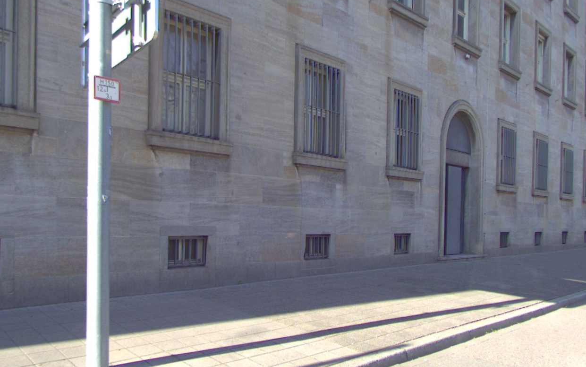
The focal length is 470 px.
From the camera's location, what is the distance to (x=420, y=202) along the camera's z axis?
523 inches

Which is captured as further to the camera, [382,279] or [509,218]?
[509,218]

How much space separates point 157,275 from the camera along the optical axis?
7.43 metres

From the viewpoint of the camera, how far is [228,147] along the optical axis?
847cm

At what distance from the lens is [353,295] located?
8.03 m

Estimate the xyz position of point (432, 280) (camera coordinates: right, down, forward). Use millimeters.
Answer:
(2938, 1990, 10129)

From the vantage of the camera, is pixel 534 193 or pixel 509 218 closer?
pixel 509 218

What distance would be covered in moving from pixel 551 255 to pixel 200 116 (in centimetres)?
1499

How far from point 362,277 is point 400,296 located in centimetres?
188

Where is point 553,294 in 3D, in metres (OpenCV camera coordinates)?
(4.92, 2.04, 9.28)

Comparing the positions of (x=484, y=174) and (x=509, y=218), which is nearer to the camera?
(x=484, y=174)

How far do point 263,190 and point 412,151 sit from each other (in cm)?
569

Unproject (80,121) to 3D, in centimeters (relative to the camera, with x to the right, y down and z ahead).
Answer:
(-310, -87, 666)

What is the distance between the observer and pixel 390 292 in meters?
8.51

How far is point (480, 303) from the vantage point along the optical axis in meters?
8.03

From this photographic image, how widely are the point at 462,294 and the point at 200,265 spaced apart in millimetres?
4772

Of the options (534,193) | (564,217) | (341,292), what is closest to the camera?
(341,292)

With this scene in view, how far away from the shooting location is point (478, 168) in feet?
52.8

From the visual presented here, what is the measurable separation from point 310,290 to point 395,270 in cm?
389

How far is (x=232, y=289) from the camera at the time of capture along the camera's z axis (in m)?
7.90

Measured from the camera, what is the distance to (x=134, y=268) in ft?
23.5

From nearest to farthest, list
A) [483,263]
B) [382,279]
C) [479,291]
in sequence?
1. [479,291]
2. [382,279]
3. [483,263]

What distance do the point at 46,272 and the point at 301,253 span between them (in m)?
5.13
